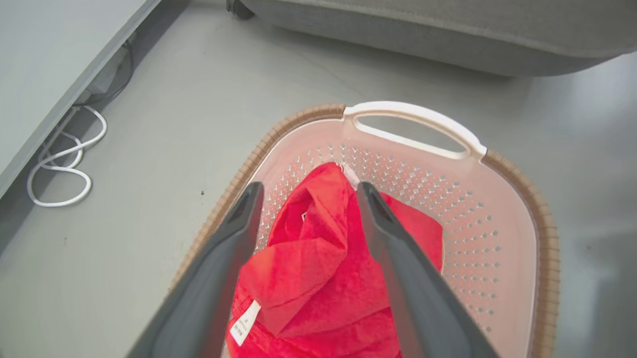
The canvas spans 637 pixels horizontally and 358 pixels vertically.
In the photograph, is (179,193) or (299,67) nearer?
(179,193)

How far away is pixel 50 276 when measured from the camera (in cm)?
36.4

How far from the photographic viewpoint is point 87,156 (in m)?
0.443

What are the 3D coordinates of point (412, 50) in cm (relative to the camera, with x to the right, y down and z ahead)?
(13.6, -17.4, 34.9)

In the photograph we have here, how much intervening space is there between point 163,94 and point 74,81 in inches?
5.57

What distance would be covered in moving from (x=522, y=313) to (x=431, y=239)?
0.122 m

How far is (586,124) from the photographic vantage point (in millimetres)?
333

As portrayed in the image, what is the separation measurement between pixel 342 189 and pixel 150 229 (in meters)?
0.323

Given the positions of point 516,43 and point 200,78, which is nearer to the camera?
point 516,43

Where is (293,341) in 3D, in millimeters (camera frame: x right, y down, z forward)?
(-22, 149, 210)

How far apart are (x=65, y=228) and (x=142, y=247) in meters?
0.164

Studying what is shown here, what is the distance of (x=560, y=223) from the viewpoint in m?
0.294

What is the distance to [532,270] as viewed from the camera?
0.512 ft

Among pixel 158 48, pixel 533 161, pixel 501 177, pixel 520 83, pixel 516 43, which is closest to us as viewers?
pixel 501 177

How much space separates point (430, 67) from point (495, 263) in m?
0.332

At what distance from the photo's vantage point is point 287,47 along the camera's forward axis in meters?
0.475

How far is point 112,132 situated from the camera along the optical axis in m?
0.456

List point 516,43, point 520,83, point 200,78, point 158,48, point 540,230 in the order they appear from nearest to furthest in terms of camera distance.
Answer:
point 540,230 < point 516,43 < point 520,83 < point 200,78 < point 158,48

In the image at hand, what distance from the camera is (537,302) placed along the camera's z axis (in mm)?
146

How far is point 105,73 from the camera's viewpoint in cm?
47.4

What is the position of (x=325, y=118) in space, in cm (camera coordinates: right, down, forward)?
(0.6, -4.8, 22.0)

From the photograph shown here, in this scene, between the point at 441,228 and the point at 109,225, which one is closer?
the point at 441,228

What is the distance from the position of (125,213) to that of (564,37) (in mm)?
615
